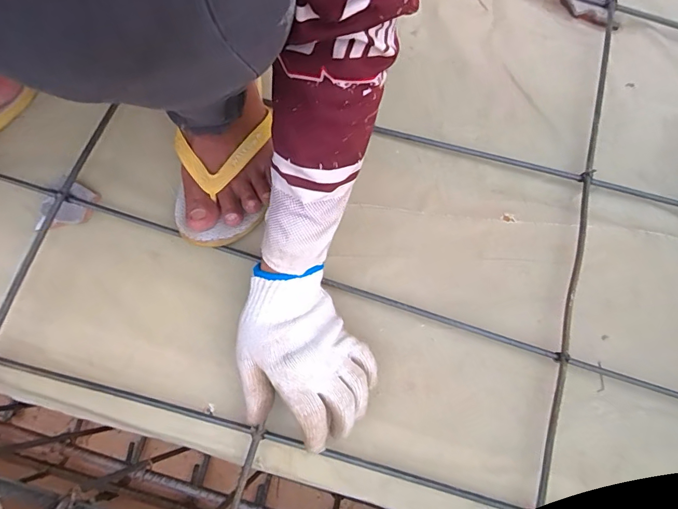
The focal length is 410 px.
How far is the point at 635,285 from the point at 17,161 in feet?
2.307

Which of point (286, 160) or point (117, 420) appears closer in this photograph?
point (286, 160)

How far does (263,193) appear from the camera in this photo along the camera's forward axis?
44.1 centimetres

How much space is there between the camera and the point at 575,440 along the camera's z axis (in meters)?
0.399

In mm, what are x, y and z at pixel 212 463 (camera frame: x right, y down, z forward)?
(-182, 303, 612)

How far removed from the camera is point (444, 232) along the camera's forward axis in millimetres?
455

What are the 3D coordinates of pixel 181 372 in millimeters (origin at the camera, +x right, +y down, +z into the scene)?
(-157, 119, 426)

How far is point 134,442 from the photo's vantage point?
62.4cm

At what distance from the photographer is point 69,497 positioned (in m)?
0.340

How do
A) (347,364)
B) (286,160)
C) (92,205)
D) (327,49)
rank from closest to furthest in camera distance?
(327,49) → (286,160) → (347,364) → (92,205)

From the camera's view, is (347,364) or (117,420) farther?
(117,420)

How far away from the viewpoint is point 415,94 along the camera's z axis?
50.0 cm

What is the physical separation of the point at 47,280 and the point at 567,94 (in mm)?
626

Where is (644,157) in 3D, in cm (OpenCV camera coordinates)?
(36.8, -11.7, 47.4)

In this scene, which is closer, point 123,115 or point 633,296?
point 633,296

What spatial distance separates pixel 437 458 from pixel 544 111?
1.354 feet

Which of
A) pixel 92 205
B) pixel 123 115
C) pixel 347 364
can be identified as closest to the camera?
pixel 347 364

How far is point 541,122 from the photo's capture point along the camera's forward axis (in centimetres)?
48.3

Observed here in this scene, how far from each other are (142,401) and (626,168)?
58.2cm

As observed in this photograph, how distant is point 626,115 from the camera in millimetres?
491

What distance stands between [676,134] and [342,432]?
52.6 centimetres

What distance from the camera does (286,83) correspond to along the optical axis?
0.296 metres

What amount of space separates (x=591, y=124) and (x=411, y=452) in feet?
1.369
